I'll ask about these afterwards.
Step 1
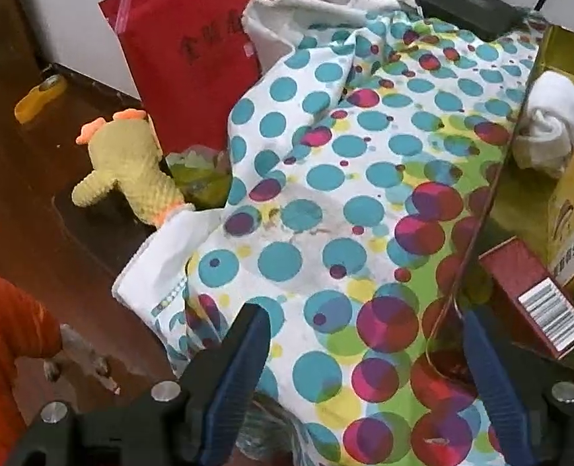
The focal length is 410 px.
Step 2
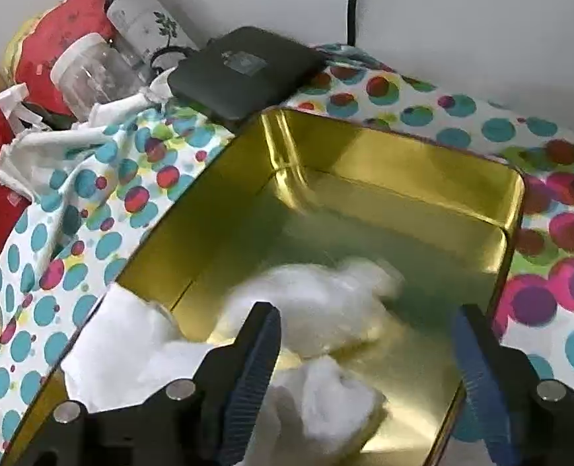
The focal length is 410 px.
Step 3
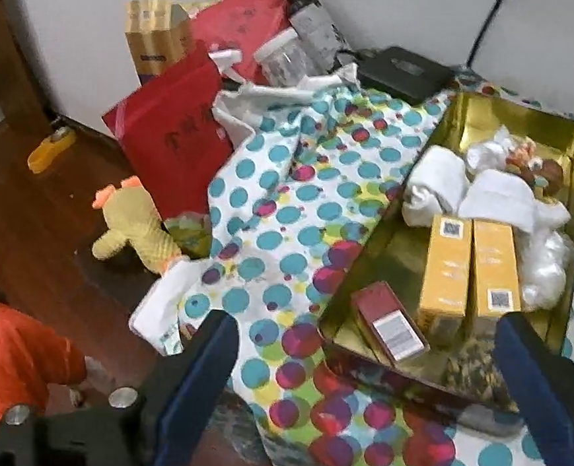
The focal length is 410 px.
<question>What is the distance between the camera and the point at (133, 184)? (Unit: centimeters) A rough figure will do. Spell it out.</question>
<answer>sixty centimetres</answer>
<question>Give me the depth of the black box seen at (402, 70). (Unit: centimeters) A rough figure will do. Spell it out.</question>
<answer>fifty centimetres</answer>
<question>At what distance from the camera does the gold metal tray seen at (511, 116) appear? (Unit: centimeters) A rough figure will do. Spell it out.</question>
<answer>thirty-nine centimetres</answer>
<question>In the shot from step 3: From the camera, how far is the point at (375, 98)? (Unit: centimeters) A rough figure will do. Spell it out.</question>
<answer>forty-nine centimetres</answer>
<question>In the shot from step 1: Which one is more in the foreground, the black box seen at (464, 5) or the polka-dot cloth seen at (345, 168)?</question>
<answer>the polka-dot cloth</answer>
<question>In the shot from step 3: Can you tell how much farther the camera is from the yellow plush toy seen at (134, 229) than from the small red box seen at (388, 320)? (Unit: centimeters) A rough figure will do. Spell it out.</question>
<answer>twenty-nine centimetres</answer>
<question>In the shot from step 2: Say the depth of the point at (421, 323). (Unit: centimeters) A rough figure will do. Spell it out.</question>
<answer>eighteen centimetres</answer>
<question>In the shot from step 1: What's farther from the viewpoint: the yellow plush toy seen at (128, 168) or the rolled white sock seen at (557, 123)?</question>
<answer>the yellow plush toy</answer>
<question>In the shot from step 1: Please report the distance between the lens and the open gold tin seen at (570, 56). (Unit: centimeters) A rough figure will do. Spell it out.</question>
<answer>twenty-nine centimetres</answer>
